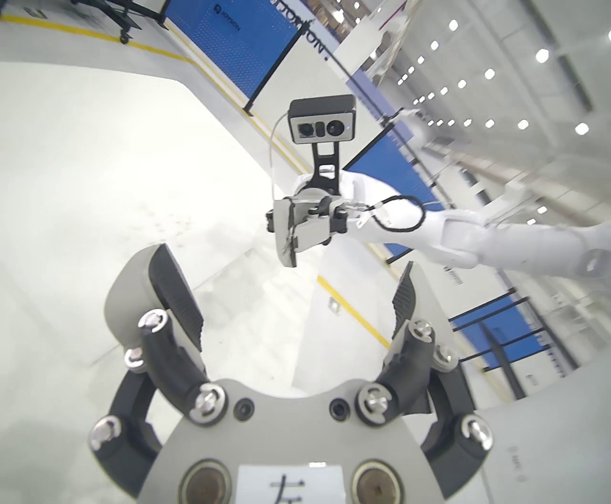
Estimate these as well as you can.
Q1. Which would the camera see as farther away: the point at 484,45 or the point at 189,207?
A1. the point at 484,45

Q2. farther from camera: the point at 286,24 than the point at 131,68? Yes or no?
A2. yes

Q3. how much deeper in the frame is the point at 484,87 than the point at 247,229
Answer in centimeters. No need to be exact. Spell it out.
A3. four hundred eighty-seven centimetres

Q4. How far away from the viewer does the point at 430,122 sit in centimeters? No need to be exact. Spell it out.
A4. six hundred sixty-five centimetres

